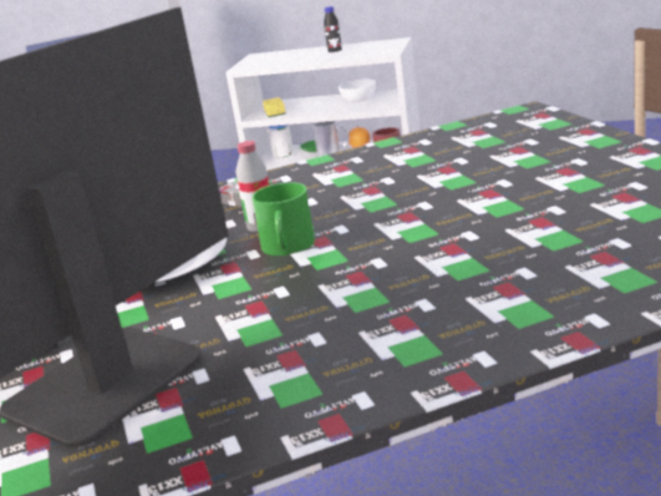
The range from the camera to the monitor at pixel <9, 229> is 35.8 inches.
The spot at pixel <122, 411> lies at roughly 38.5 inches from the camera.
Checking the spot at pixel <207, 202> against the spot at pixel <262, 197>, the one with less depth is the spot at pixel <207, 202>.
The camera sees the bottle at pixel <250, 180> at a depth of 55.2 inches.
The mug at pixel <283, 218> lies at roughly 51.5 inches from the camera.
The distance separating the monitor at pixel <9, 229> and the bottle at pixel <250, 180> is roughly 21.5 inches.
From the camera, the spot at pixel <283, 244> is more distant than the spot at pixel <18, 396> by 10.0 inches.
